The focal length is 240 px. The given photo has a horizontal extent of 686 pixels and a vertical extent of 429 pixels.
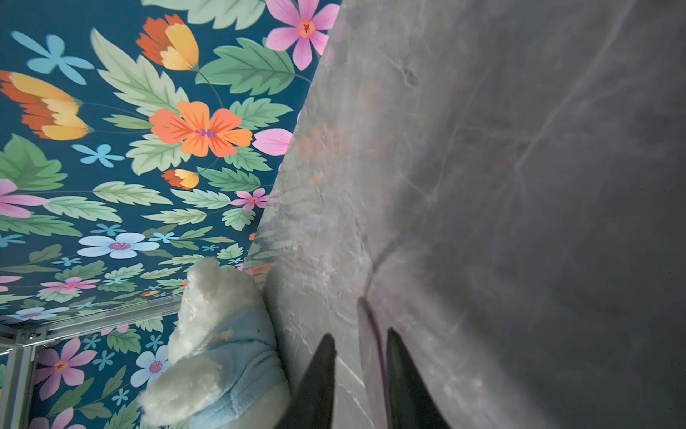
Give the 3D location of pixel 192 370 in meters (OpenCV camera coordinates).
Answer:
(-0.139, 0.129, 0.206)

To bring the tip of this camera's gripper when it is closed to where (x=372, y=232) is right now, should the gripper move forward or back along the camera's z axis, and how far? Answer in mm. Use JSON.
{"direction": "forward", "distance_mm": 49}

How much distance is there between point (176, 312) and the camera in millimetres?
651

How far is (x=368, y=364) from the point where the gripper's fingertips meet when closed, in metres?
0.072

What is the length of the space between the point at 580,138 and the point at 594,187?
1.3cm

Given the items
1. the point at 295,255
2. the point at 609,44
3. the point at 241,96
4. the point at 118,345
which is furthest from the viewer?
the point at 118,345

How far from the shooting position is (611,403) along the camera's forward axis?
6.4cm

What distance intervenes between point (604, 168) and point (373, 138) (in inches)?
3.85

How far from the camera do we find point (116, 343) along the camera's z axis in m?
0.577

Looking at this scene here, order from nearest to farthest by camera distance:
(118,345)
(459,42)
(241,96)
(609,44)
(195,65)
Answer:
(609,44) < (459,42) < (195,65) < (241,96) < (118,345)

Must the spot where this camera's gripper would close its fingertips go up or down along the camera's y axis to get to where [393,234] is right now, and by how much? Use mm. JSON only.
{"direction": "up", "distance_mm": 38}

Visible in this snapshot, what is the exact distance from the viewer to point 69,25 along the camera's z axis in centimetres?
14.4

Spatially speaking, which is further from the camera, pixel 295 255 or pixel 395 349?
pixel 295 255

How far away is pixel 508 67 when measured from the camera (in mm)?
81

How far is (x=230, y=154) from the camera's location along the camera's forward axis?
27.5cm

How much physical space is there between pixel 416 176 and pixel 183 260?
0.522 metres

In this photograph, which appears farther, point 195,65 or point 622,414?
point 195,65

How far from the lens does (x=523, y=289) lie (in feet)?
0.263

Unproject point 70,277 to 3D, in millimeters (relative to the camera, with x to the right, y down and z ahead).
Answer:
(-460, 104, 389)

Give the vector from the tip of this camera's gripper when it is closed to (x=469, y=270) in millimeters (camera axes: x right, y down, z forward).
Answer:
(45, -28, 0)

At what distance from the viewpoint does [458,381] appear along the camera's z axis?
0.332 ft

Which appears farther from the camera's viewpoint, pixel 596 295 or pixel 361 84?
pixel 361 84

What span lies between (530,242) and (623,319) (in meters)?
0.026

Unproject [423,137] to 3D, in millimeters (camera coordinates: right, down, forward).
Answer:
(32, -31, 111)

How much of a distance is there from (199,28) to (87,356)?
0.760 m

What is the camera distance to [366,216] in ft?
0.486

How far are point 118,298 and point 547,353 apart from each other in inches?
29.51
